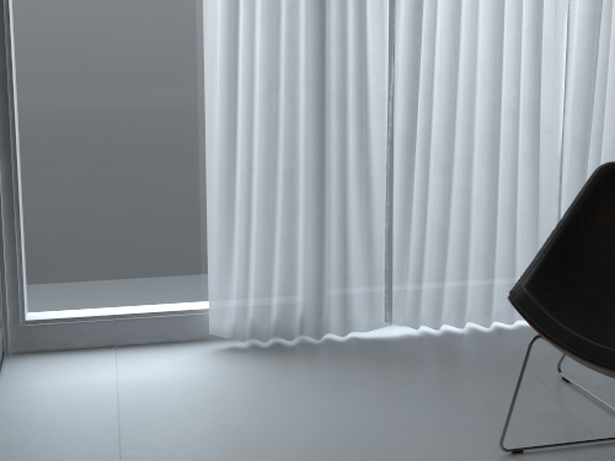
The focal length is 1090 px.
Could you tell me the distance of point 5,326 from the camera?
3570 mm

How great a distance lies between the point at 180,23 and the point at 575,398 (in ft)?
5.55

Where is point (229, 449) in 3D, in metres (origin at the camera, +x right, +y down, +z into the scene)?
(-0.21, 0.59, 3.00)

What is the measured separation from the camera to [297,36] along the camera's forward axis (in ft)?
11.2

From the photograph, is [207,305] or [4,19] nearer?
[4,19]

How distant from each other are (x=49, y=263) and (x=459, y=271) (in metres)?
1.38

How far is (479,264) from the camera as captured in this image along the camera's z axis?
379 centimetres

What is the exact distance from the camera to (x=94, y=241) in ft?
11.9

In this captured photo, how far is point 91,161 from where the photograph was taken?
355 centimetres

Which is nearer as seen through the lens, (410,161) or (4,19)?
(4,19)

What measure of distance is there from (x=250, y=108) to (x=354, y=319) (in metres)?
0.83

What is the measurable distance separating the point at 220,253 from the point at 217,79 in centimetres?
58

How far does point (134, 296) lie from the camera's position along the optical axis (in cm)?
371

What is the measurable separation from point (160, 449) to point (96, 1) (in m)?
1.41

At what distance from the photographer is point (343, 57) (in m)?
3.47

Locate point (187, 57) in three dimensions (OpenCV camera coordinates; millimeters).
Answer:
(-392, -567, 3515)

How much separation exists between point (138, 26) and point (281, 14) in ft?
1.53

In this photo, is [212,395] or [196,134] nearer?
[212,395]

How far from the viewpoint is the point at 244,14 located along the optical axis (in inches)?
134

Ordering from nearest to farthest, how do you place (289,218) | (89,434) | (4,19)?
1. (89,434)
2. (4,19)
3. (289,218)

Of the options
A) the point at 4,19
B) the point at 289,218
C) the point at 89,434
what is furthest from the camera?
the point at 289,218

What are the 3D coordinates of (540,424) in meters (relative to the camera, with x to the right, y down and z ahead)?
(0.66, 0.55, 3.14)

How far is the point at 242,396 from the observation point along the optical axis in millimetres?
3315
